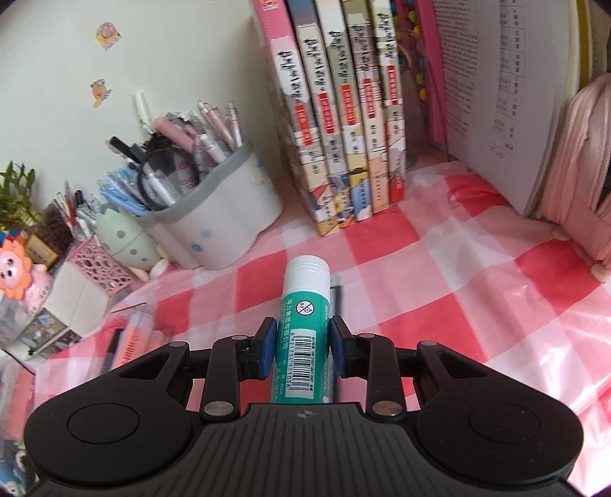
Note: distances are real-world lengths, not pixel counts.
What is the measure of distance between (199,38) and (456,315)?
0.37 meters

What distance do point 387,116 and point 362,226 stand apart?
3.87 inches

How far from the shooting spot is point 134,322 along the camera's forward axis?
227mm

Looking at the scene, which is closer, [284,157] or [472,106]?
[472,106]

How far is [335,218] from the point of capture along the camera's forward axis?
249mm

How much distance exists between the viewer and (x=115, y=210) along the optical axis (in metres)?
0.28

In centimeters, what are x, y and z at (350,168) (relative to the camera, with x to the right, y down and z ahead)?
(3.7, -7.2, 21.9)

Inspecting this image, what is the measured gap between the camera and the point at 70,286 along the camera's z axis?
30.3 centimetres

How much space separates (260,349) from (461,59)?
0.898 feet

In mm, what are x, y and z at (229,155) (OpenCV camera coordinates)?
(-71, -97, 249)

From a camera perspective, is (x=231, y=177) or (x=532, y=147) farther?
(x=231, y=177)

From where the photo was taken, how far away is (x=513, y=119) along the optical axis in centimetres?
15.6

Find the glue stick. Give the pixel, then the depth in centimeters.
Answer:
(303, 306), 13.4 centimeters

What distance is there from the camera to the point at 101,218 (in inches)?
10.94

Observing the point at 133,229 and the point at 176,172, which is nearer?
the point at 176,172

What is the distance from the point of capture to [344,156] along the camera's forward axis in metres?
0.21

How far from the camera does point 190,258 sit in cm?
29.4

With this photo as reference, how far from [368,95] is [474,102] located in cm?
10.6
